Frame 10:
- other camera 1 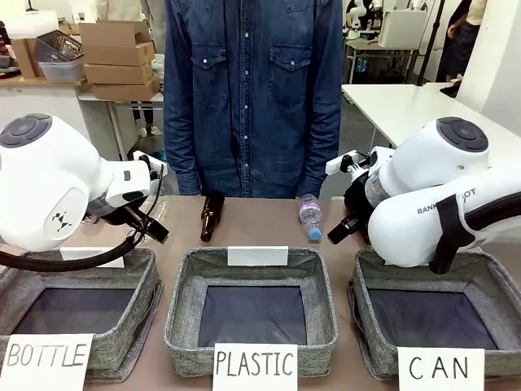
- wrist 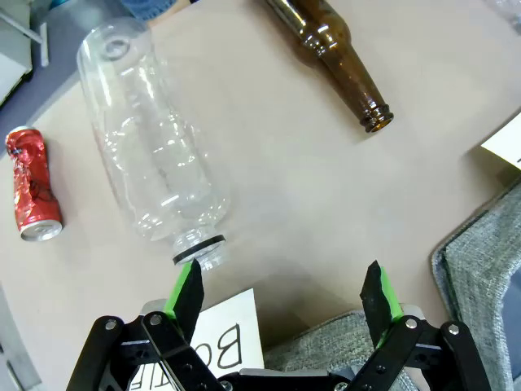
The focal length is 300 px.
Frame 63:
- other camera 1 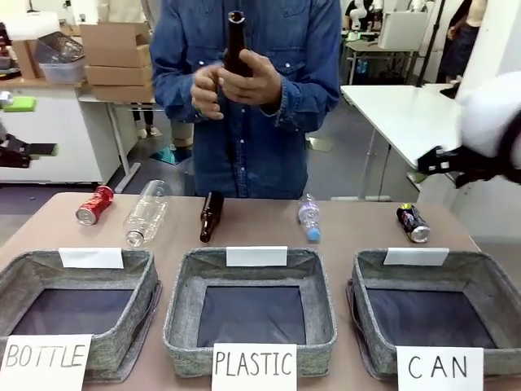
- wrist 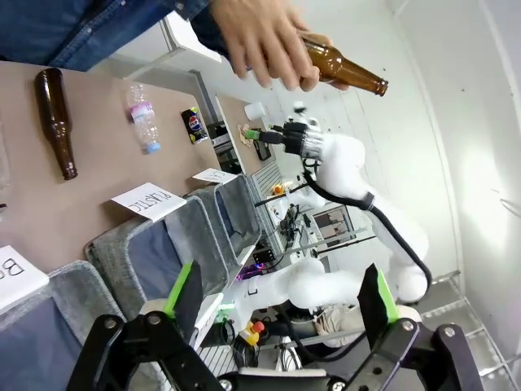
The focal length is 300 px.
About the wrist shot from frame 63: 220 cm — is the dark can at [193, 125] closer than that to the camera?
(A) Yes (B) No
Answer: A
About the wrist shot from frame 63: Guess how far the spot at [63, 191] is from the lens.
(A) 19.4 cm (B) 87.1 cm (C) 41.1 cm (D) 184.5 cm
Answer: C
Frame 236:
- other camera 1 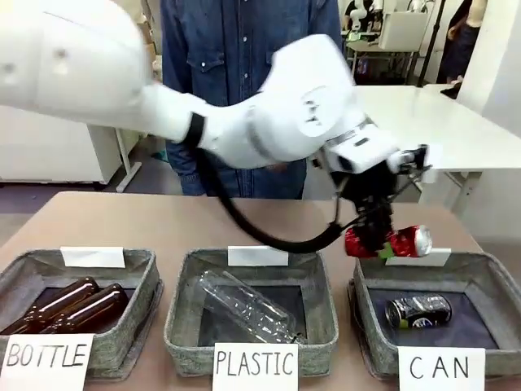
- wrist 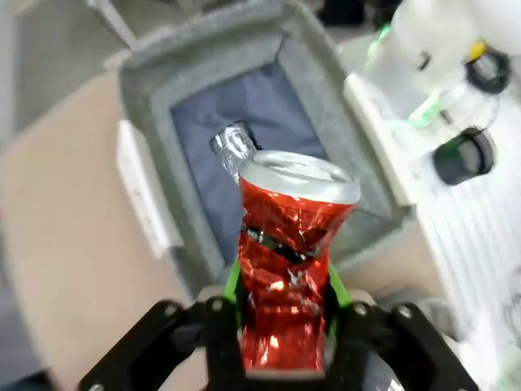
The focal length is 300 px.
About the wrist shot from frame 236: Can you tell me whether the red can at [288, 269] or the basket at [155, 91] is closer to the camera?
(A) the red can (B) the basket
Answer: A
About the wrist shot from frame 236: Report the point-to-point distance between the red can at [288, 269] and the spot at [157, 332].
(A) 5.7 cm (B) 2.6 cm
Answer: A
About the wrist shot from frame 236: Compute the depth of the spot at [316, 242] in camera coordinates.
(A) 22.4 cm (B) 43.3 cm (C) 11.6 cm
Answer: C
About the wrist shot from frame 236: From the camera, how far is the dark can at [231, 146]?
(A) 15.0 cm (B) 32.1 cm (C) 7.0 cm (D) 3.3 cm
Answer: B
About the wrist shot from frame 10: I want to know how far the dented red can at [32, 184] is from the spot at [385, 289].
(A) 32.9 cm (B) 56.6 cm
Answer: A
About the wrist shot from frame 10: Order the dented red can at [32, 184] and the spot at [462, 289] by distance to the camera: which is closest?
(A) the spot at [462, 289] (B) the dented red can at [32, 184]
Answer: A
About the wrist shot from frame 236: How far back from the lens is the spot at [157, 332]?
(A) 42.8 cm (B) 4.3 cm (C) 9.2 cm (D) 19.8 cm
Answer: C
